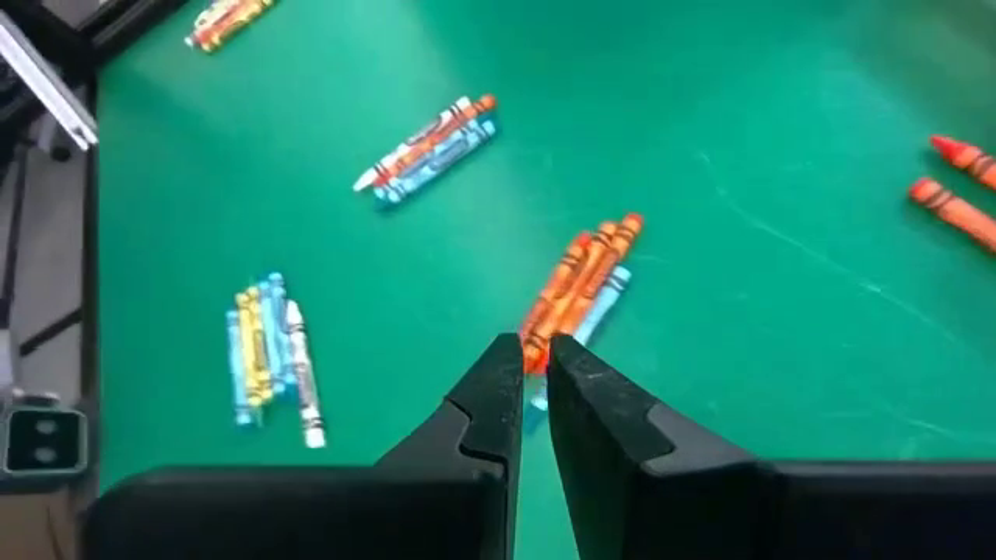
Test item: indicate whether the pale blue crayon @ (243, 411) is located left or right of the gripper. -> left
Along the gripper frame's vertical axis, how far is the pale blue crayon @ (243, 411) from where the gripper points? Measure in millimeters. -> 127 mm down
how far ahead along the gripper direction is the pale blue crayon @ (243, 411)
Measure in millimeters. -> about 157 mm
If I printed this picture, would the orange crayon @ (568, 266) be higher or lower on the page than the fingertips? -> higher
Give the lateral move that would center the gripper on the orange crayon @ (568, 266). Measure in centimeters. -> 2.6 cm right
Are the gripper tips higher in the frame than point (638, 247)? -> no
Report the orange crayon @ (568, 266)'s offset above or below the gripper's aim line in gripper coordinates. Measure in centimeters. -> 2.9 cm down
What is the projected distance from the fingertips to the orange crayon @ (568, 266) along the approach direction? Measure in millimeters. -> about 142 mm
